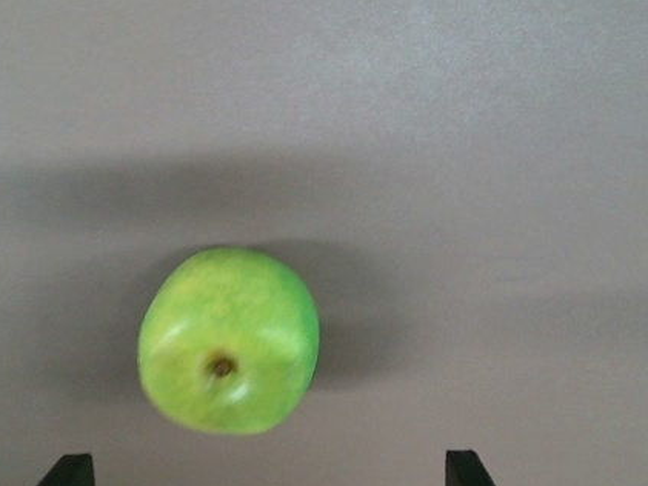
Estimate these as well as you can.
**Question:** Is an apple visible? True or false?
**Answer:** True

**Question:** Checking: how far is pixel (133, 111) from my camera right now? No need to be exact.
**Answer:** The camera sees pixel (133, 111) at a depth of 28 centimeters.

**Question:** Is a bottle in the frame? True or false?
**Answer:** False

